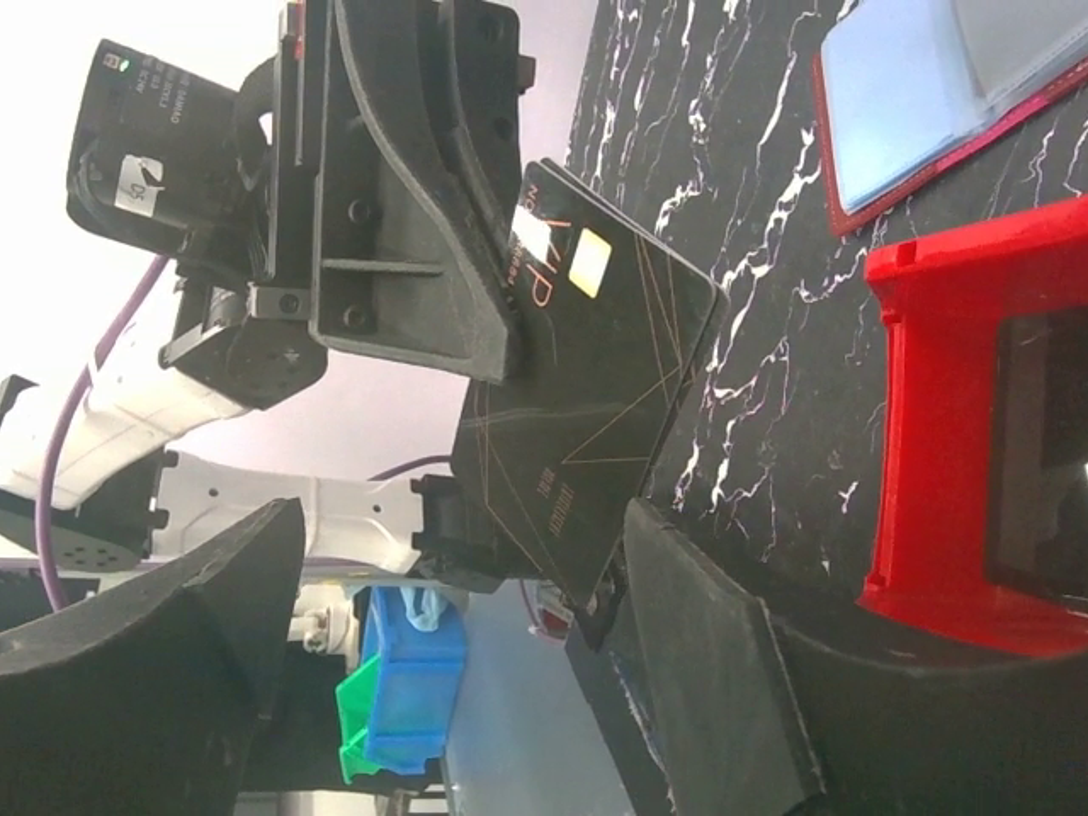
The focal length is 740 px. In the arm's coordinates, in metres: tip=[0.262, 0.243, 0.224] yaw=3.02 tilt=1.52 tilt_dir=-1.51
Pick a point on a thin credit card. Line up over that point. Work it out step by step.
Thin credit card: pixel (560, 429)
Spot straight below the gripper: (532, 516)
Error right in the picture ≈ 0.018 m
Error up in the picture ≈ 0.012 m
Picture right, in the arm's axes = (cos(yaw), sin(yaw)) = (cos(3.02), sin(3.02)) = (-0.993, 0.121)
Picture up, in the arm's axes = (-sin(yaw), cos(yaw)) = (-0.121, -0.993)
Move = error right × picture right + error up × picture up = 0.018 × (-0.993, 0.121) + 0.012 × (-0.121, -0.993) = (-0.019, -0.010) m
New position = tip + move = (0.262, 0.243) + (-0.019, -0.010) = (0.243, 0.233) m
Length of the move = √((-0.019)² + (-0.010)²) = 0.021 m
Lined up before moving (within 0.02 m)? 0.021 ≥ 0.02, so no
